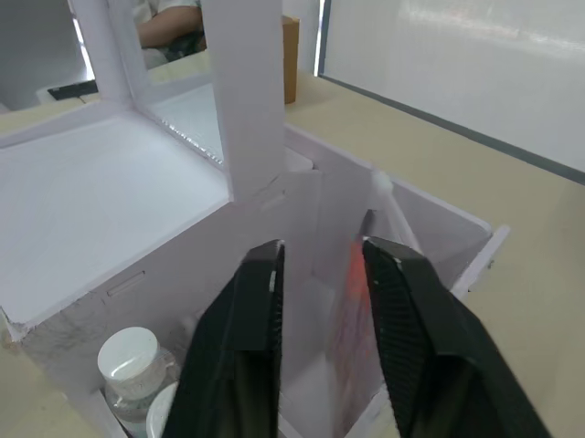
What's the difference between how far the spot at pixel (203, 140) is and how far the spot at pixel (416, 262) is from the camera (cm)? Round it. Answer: 16 cm
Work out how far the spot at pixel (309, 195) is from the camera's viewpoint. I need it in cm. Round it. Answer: 24 cm
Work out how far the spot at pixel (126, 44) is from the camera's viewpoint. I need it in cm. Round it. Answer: 25 cm
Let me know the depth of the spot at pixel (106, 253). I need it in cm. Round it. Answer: 17 cm
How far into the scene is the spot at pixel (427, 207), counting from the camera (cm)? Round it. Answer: 19 cm
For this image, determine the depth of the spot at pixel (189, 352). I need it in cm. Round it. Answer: 6 cm
